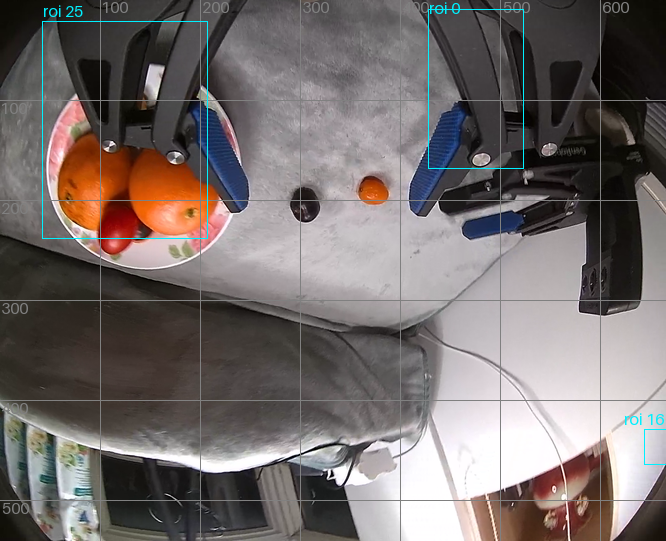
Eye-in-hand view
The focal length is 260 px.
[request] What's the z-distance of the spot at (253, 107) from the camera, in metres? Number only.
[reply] 0.150
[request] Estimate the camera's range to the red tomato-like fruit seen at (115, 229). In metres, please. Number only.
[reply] 0.115
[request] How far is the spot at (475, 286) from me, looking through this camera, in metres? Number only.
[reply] 0.436
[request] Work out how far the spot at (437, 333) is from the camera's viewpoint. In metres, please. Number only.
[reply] 0.483
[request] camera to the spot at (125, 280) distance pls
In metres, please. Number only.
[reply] 0.228
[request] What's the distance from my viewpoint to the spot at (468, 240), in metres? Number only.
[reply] 0.328
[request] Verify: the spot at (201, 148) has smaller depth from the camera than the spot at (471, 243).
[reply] Yep.
